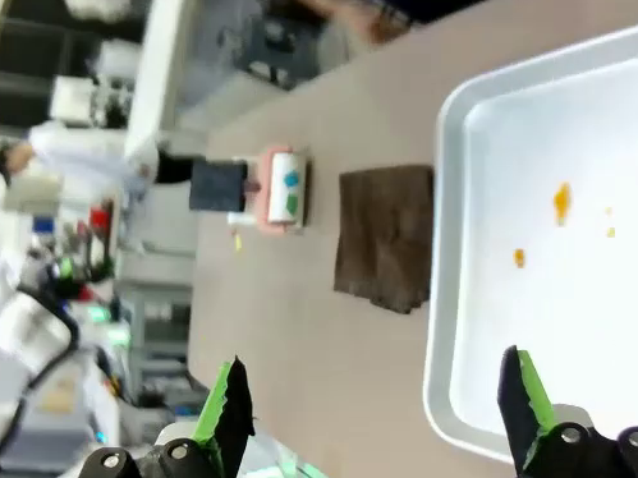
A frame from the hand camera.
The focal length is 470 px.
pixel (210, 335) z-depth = 950 mm
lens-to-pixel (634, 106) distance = 309 mm
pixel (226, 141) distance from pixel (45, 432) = 4917 mm
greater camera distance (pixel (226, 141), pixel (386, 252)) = Pixel (226, 141)
